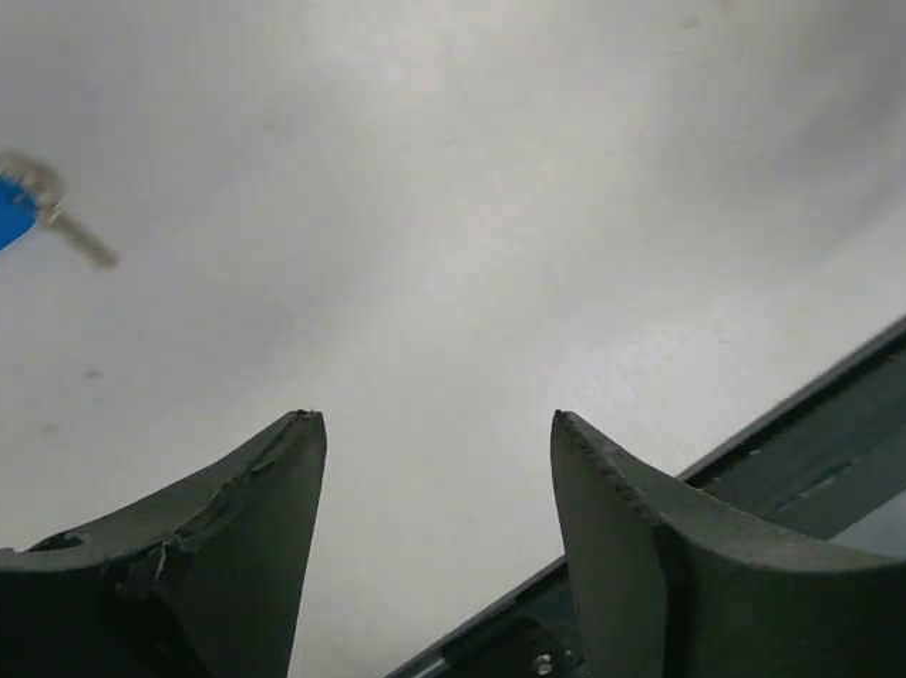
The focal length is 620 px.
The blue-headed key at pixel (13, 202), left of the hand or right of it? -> left
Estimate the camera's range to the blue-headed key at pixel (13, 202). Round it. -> 23cm
